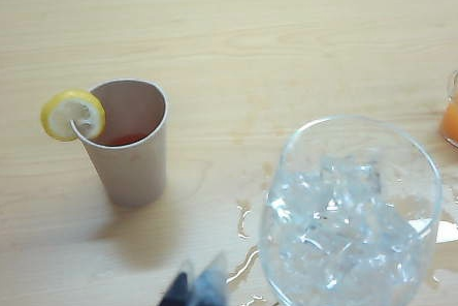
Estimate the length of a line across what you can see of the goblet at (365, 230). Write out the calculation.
True span: about 14.2 cm
Opposite edges: (264, 210), (434, 244)
Apparent span = sqrt((434 - 264)^2 + (244 - 210)^2) = 173 px
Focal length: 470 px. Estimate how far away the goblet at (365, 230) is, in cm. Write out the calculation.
Depth = focal length * true span / apparent span = 470 * 14.2 / 173 = 38.6 cm
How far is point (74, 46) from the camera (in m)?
0.568
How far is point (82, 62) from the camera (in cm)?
54.5
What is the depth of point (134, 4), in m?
0.634
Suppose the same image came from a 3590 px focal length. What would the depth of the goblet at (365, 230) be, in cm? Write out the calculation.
Depth = focal length * true span / apparent span = 3590 * 14.2 / 173 = 294.7 cm
